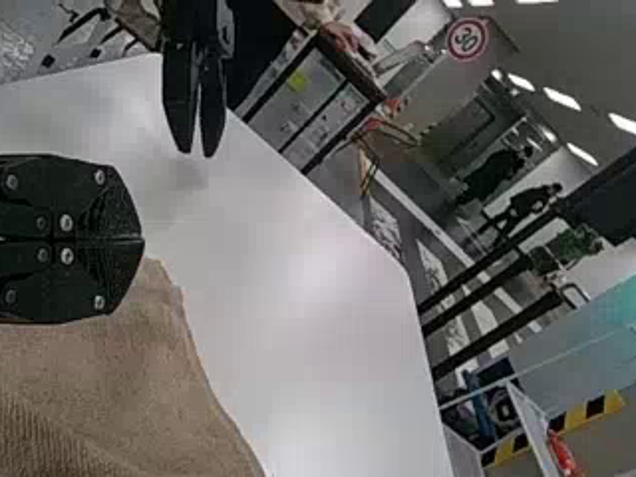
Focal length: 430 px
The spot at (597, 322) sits 230.8 centimetres from the camera.
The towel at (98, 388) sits 23.4 centimetres from the camera.
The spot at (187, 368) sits 28.6 centimetres from the camera.
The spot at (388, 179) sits 614.3 centimetres from the camera.
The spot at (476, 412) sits 253.1 centimetres from the camera.
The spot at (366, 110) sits 162.7 centimetres from the camera.
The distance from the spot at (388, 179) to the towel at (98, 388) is 607.9 centimetres.
